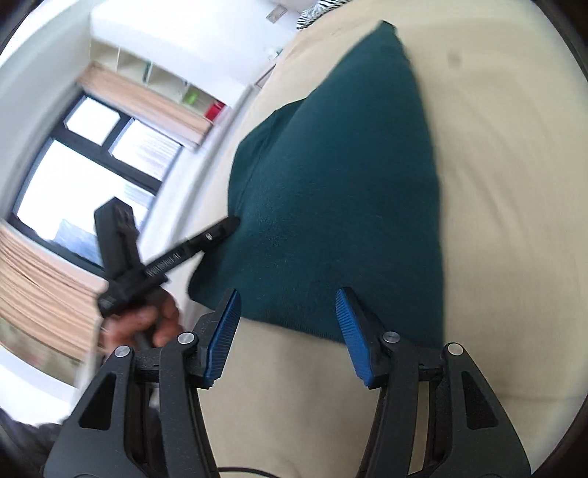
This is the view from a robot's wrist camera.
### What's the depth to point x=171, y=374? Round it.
6 cm

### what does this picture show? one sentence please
a dark green piece of fabric lies on a pale beige surface, with a blue-tipped gripper in front of it and another black gripper held by a hand at the left.

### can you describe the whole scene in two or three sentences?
a dark teal-green cloth is spread on a light beige surface, seen through a wide, curved lens. black gripper fingers with blue tips reach in from the bottom, and a person's hand holds another black gripper that touches the cloth's left edge. behind that there's a bright window, a white wall and some shelving, and a bit of something striped shows at the top.

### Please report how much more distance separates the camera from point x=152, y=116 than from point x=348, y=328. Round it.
164 cm

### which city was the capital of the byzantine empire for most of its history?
it was constantinople, which is now istanbul.

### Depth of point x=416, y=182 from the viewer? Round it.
12 cm

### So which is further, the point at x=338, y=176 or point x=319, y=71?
Point x=319, y=71

